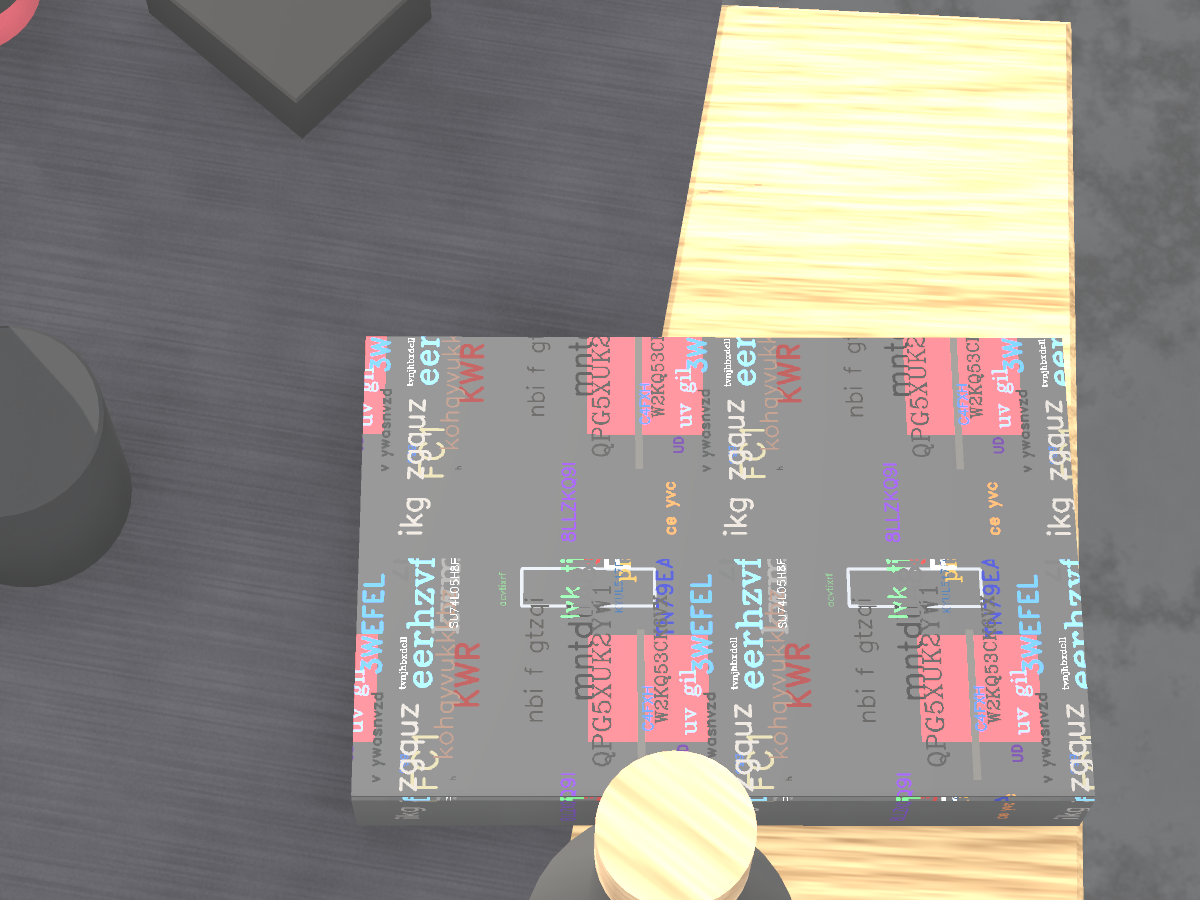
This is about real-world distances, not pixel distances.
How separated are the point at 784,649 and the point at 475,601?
83 millimetres

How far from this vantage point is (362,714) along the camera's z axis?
2.473 ft

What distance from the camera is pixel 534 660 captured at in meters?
0.760

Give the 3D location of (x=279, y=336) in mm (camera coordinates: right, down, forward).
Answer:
(-92, -33, 824)

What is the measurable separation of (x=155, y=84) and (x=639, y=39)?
14.5 centimetres

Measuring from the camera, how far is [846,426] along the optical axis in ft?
2.583

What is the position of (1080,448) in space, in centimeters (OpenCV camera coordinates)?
(26.8, -0.1, 160.5)

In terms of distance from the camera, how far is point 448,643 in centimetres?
76.2

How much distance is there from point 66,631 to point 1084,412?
92.8cm

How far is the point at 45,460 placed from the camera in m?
0.749

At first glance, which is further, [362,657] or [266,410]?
[266,410]

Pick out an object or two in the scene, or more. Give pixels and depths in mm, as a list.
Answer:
- book (719, 578): 770 mm

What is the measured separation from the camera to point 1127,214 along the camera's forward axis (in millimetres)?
1662

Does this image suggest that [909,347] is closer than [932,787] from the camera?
No

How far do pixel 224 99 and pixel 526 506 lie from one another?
0.169 metres

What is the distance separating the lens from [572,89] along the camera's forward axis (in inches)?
33.71

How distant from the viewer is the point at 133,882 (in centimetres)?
76.2

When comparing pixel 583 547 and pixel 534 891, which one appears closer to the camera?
pixel 534 891
